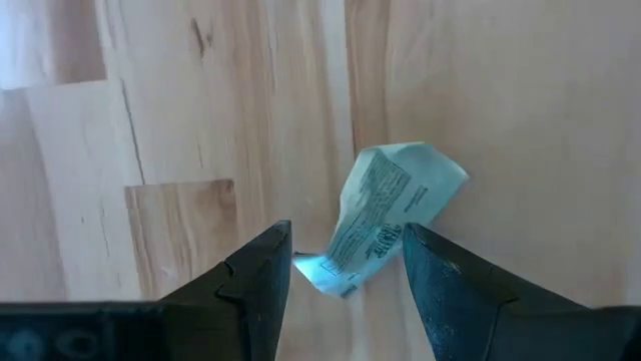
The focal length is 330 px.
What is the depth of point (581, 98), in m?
0.107
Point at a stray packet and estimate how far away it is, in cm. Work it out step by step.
Location: (406, 179)
Opposite edges: (310, 281), (431, 147)
Size in pixels = sqrt((431 - 310)^2 + (281 - 147)^2) = 181 px
Real size ≈ 6.2 cm
Depth = focal length * real size / size in pixels = 330 * 6.2 / 181 = 11.3 cm
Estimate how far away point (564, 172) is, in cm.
11.0
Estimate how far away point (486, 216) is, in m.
0.115
